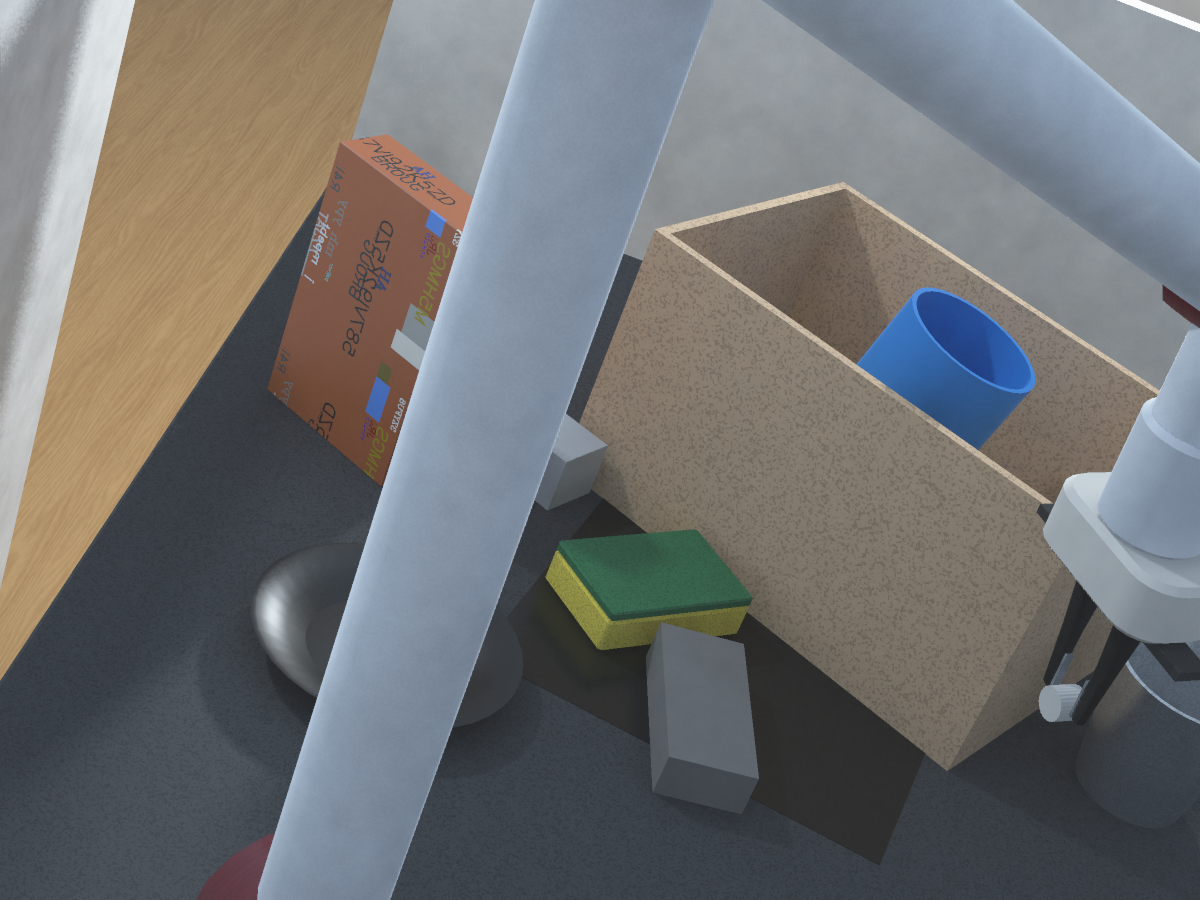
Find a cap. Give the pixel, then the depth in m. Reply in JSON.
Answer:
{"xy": [1058, 701], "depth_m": 1.035}

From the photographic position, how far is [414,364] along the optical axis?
1174 millimetres

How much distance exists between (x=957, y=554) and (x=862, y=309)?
27.5 cm

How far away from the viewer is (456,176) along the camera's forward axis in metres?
1.630

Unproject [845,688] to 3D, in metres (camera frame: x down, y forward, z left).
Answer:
(0.135, 1.200, -0.139)

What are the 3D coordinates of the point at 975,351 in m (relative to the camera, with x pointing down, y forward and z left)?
(-0.057, 1.236, -0.219)

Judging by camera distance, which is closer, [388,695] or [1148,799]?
[388,695]

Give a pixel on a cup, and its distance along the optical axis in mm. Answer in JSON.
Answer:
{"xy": [1144, 744], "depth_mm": 1153}

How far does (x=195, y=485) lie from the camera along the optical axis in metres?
1.158

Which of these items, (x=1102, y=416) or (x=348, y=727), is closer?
(x=348, y=727)

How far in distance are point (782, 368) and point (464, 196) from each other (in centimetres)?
19.9

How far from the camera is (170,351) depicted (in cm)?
266.4

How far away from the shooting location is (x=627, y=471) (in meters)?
1.265

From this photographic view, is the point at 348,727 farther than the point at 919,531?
No

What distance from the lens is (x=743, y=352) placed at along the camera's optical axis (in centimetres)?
119.1

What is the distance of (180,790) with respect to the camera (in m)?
0.965

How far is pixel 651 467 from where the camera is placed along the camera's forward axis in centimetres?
125.2

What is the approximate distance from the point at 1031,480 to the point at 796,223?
0.710 feet

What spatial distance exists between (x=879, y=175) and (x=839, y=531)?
47.9 cm
